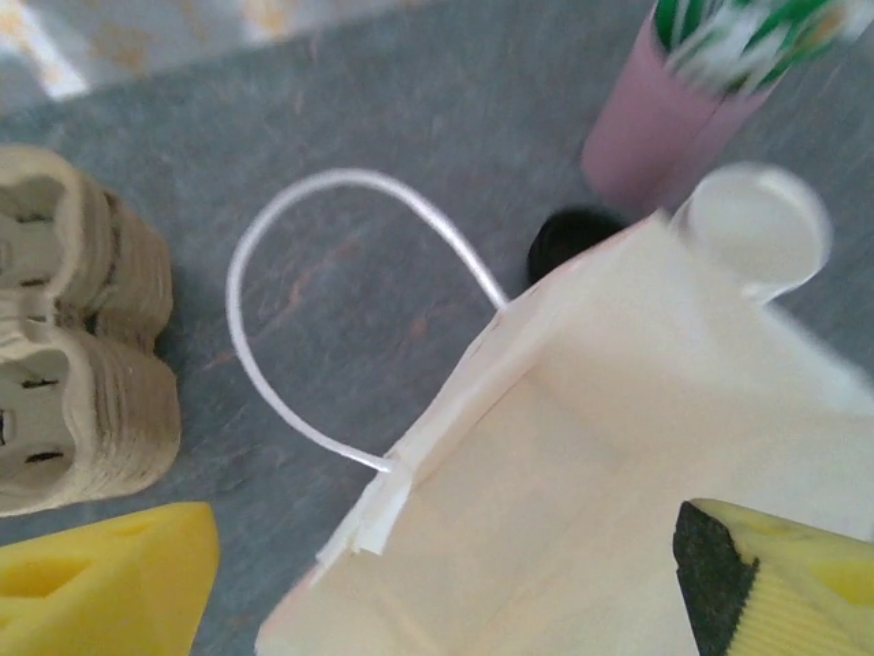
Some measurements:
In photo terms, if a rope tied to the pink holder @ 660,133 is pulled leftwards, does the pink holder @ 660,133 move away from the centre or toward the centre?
toward the centre
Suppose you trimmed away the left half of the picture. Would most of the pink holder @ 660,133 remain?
yes
